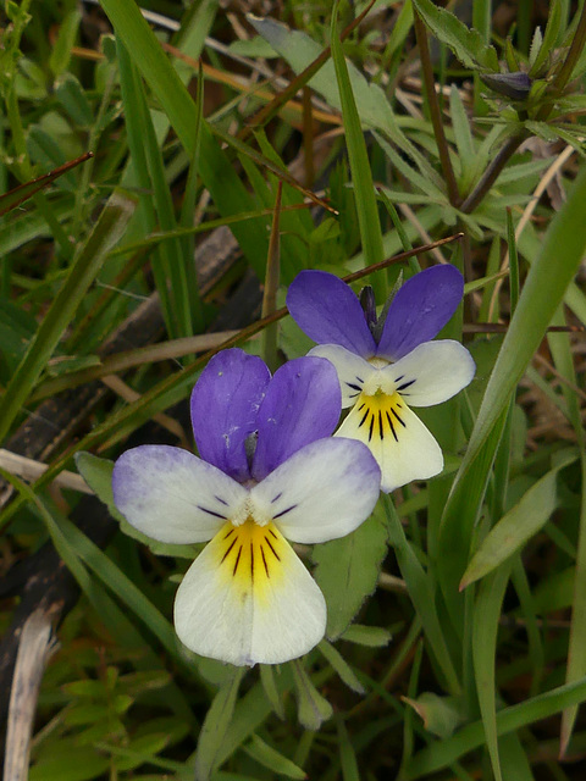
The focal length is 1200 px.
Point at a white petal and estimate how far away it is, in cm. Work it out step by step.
Pixel: (249, 599)
Edge pixels: (182, 581), (325, 621)
Apparent size = √((325 − 182)² + (621 − 581)²) = 148 px
Real size ≈ 1.2 cm
Distance = focal length × real size ÷ apparent size = 1200 × 1.2 ÷ 148 = 9.7 cm
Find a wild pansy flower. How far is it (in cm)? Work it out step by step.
Pixel: (252, 503)
Edge pixels: (232, 662), (264, 364)
Apparent size = √((264 − 232)² + (662 − 364)²) = 300 px
Real size ≈ 2.3 cm
Distance = focal length × real size ÷ apparent size = 1200 × 2.3 ÷ 300 = 9.2 cm
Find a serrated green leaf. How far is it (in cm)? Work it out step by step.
Pixel: (350, 570)
Edge pixels: (327, 636), (375, 508)
Apparent size = √((375 − 327)² + (636 − 508)²) = 137 px
Real size ≈ 1.2 cm
Distance = focal length × real size ÷ apparent size = 1200 × 1.2 ÷ 137 = 10.5 cm
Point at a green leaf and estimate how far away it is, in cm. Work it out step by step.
Pixel: (420, 594)
Edge pixels: (383, 494), (457, 694)
Apparent size = √((457 − 383)² + (694 − 494)²) = 213 px
Real size ≈ 2.1 cm
Distance = focal length × real size ÷ apparent size = 1200 × 2.1 ÷ 213 = 11.8 cm
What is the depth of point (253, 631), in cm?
9.2
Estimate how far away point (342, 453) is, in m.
0.089
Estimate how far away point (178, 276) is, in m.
0.135
